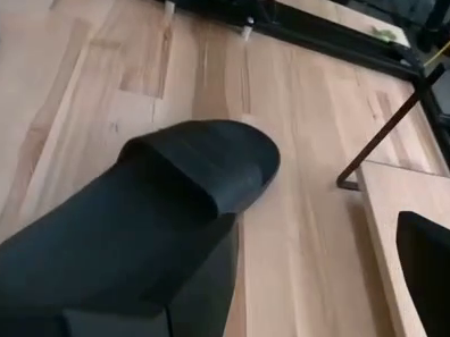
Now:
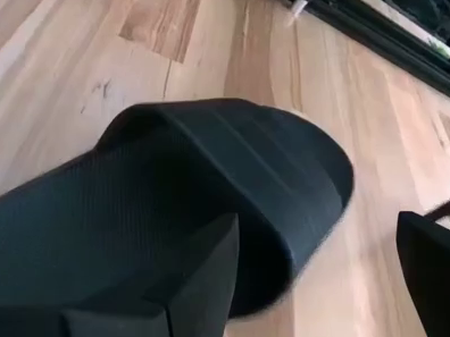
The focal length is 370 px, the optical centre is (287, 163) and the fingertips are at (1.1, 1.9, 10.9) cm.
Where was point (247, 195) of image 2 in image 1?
[202, 186]
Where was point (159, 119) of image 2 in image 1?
[145, 145]
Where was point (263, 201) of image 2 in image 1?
[211, 187]
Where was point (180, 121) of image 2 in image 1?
[157, 146]
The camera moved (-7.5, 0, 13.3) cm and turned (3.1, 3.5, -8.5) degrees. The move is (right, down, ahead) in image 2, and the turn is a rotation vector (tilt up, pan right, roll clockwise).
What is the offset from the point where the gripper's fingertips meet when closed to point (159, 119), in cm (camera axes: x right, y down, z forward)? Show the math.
Same point in image 1: (145, 145)
Lens distortion: small, but the shift is too small to rely on once the turn is undone
Depth: about 14.6 cm
Right of the camera = (x - centre x) * depth / focal length = (159 - 287) * 14.6 / 370 = -5.1 cm
Down from the camera = (y - centre y) * depth / focal length = (119 - 163) * 14.6 / 370 = -1.7 cm
From the fingertips = (right, down, depth) - fingertips = (-5.1, -1.7, 14.6) - (1.1, 1.9, 10.9) = (-6.2, -3.6, 3.7) cm
Between the fingers? no
